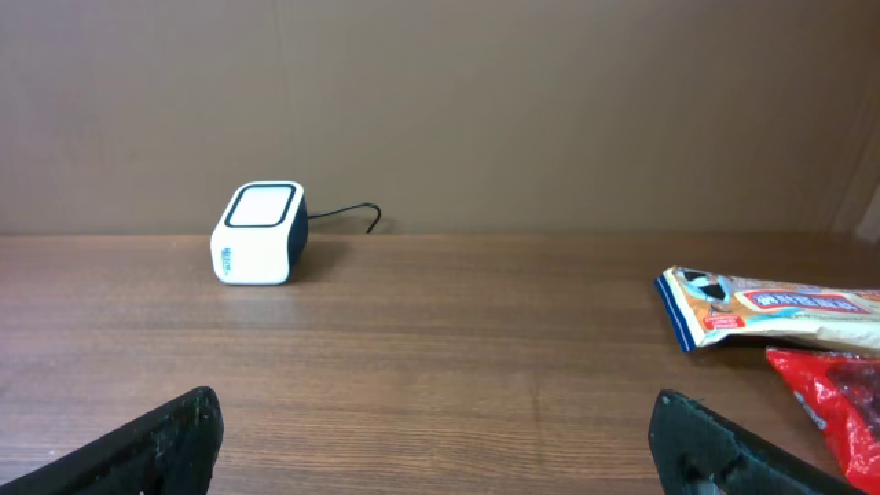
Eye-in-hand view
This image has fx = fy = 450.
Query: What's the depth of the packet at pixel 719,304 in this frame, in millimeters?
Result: 404
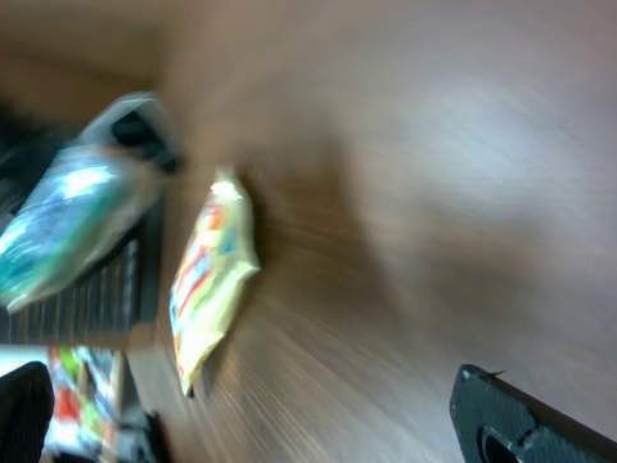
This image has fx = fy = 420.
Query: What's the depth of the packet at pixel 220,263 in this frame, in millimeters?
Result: 347
